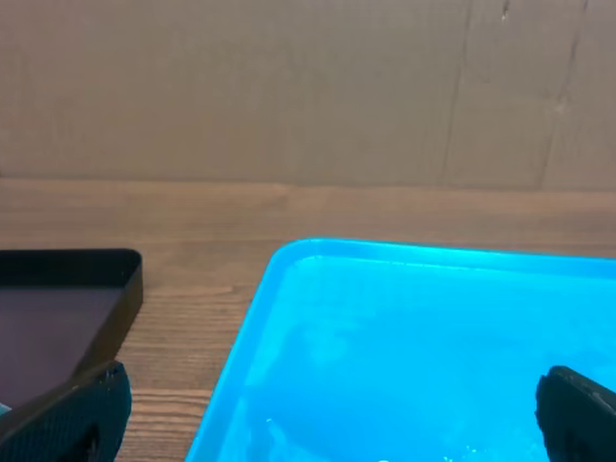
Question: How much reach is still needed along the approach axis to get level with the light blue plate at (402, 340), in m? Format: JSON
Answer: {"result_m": 0.199}

